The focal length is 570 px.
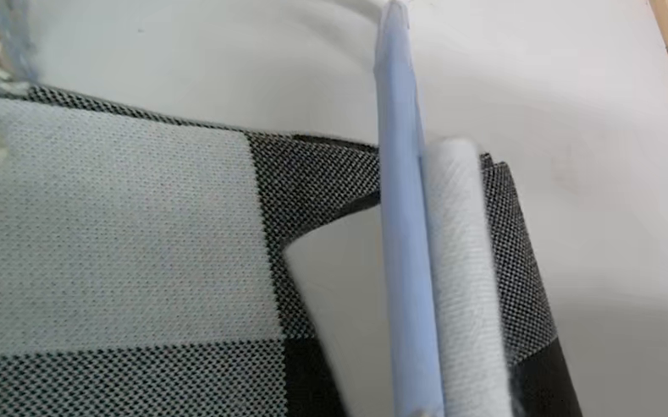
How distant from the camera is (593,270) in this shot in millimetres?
289

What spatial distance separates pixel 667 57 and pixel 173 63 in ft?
1.14

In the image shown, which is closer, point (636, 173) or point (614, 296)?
point (614, 296)

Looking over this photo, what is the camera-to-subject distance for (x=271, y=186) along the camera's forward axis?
22.2 centimetres

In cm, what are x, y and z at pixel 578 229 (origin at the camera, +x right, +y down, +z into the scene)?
(13.5, 1.1, 29.4)

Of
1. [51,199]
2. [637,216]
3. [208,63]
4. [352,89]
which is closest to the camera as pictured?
[51,199]

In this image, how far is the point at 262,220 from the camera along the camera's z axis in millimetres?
216

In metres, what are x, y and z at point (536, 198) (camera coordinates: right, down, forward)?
(0.108, -0.005, 0.287)

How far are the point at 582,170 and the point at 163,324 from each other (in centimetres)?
23.5

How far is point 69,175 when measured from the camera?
0.645ft

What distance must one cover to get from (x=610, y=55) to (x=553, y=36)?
5.4 cm

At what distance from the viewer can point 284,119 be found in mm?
241

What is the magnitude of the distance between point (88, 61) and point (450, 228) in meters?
0.15

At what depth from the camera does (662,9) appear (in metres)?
0.39

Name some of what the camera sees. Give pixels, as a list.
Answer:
- hanger (410, 251)

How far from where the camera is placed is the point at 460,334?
0.417 feet

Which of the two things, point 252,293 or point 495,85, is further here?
point 495,85

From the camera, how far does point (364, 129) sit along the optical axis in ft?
0.84
